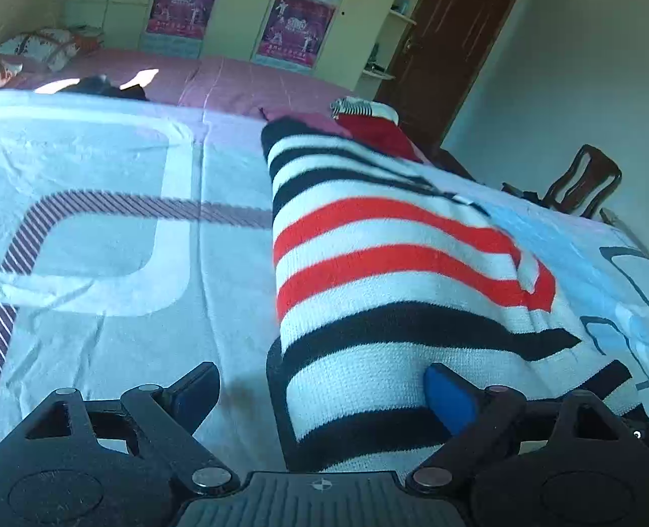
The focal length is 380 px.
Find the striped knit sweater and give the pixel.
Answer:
[393, 282]

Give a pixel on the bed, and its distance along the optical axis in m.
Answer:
(85,241), 0.202 m

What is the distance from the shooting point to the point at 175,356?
0.17m

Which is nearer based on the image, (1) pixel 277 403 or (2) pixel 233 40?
(1) pixel 277 403

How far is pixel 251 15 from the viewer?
1998 millimetres

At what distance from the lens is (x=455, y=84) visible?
9.961 feet

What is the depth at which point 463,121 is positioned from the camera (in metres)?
3.26

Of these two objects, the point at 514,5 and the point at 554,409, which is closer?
the point at 554,409

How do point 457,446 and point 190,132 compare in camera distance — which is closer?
point 457,446

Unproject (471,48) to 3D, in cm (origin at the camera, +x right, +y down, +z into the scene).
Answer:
(129.7, -191.9, 279.0)

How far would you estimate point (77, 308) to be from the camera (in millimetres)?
167

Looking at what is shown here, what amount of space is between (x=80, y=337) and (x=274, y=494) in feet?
0.49

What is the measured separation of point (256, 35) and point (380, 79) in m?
1.14

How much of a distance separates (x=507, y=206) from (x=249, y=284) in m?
0.46

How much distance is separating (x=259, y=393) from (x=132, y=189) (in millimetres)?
184

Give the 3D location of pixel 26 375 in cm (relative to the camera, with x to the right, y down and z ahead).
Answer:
(-13.8, 5.0, 12.9)

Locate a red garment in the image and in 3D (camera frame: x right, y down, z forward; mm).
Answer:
(373, 128), at (178, -497, 1325)

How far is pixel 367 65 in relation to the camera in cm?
258.3

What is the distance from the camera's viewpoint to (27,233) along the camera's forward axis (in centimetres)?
18.7

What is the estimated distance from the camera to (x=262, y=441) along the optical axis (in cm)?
15.2
